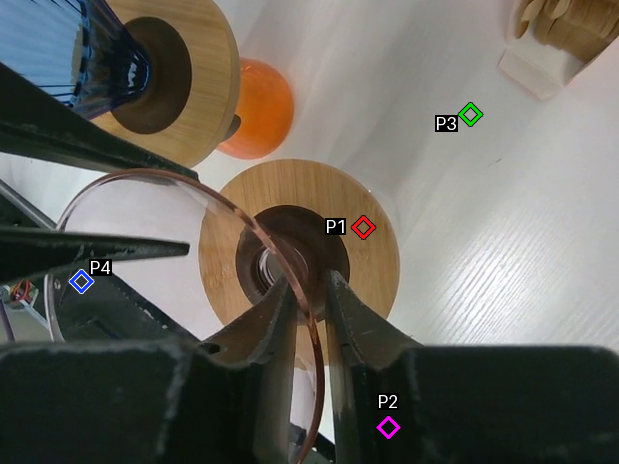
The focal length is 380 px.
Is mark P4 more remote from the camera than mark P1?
Yes
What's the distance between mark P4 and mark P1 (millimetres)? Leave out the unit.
413
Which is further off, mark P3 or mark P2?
mark P3
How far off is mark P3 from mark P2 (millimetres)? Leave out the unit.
307
